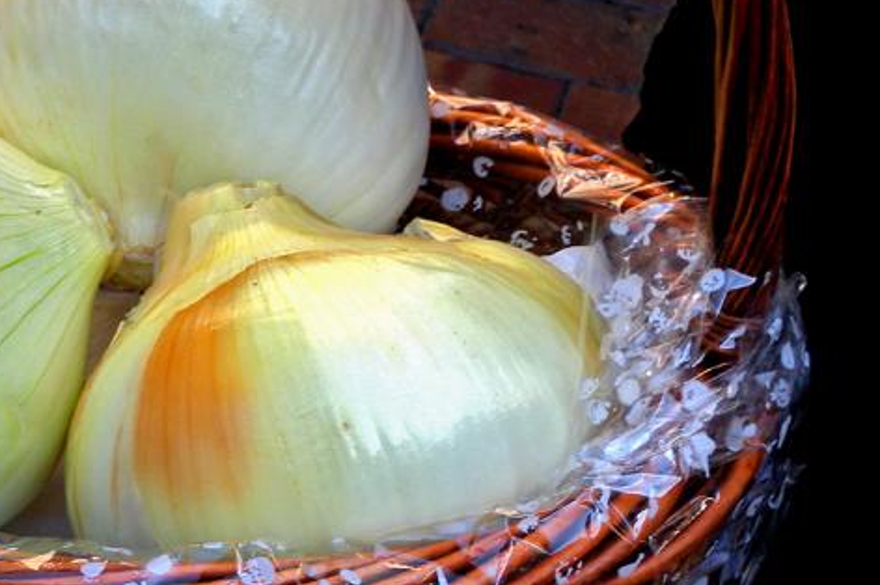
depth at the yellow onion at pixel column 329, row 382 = 93 cm
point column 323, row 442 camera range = 93 cm
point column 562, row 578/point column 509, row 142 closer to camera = Point column 562, row 578
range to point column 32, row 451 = 101 cm
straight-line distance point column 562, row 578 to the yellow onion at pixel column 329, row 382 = 9 cm
